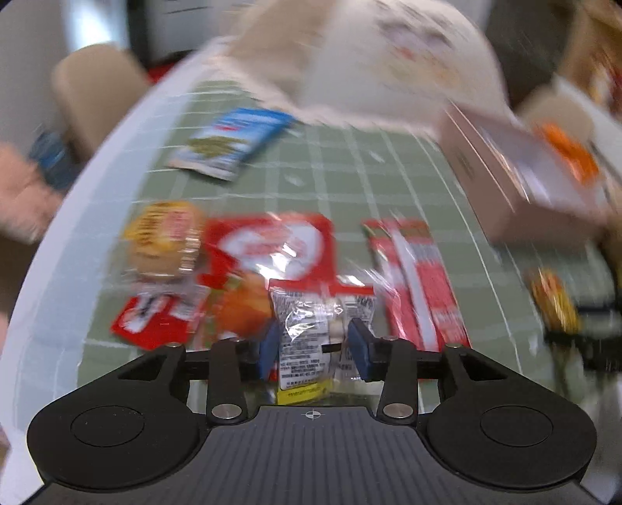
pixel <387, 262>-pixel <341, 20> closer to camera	pixel <387, 262>
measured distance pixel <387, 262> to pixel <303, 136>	20.8 cm
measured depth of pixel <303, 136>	34.6 cm
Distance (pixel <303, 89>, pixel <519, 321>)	38.7 cm
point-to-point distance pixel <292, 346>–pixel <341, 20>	43.0 cm
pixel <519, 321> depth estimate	21.0 cm
